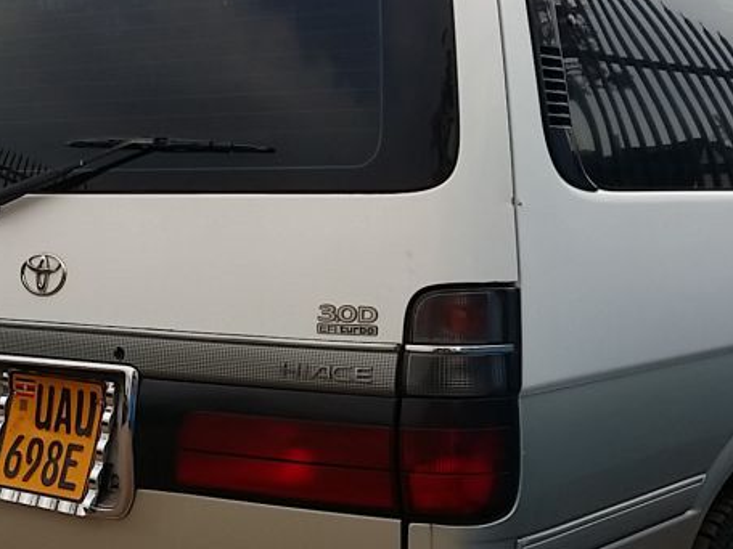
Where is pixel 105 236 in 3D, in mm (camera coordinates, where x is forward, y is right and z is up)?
(2520, -490, 71)

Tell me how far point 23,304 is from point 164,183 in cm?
39

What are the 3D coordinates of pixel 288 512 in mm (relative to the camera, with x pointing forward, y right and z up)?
(2322, -134, -412)

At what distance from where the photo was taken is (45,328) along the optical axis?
2558mm

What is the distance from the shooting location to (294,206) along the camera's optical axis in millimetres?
2354

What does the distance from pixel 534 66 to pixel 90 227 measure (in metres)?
0.87

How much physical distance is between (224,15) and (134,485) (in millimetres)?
892

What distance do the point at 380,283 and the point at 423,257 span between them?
87 millimetres

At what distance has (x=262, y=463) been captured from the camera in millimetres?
2331

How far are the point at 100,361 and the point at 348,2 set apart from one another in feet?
2.62

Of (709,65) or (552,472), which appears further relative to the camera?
(709,65)

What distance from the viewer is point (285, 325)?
2.33m

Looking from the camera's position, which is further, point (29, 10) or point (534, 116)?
point (29, 10)

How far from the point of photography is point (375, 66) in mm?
2360

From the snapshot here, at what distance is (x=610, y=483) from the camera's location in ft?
8.11

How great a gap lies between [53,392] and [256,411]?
1.52 feet

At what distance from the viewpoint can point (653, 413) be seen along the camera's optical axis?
8.49 feet

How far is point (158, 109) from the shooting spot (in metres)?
2.55

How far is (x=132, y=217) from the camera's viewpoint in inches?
98.4

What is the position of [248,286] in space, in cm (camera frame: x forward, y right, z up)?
(237, -21, -2)
